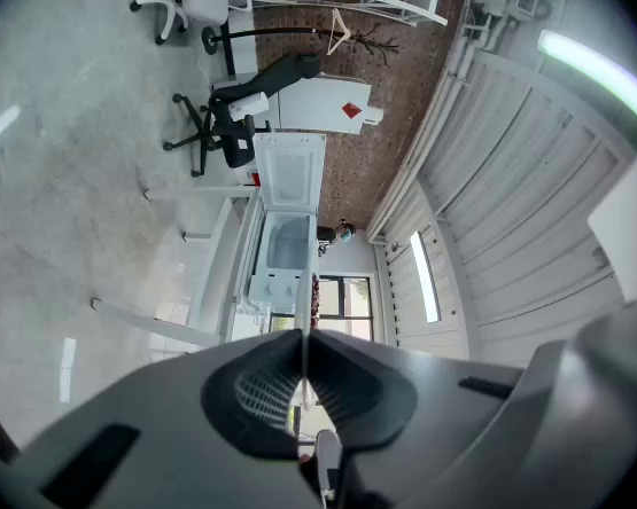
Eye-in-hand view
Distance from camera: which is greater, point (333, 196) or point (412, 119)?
Point (333, 196).
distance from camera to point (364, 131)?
Around 1.97 metres.
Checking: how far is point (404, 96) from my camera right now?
Around 1.51 metres.
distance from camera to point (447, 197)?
Around 1.94 metres.
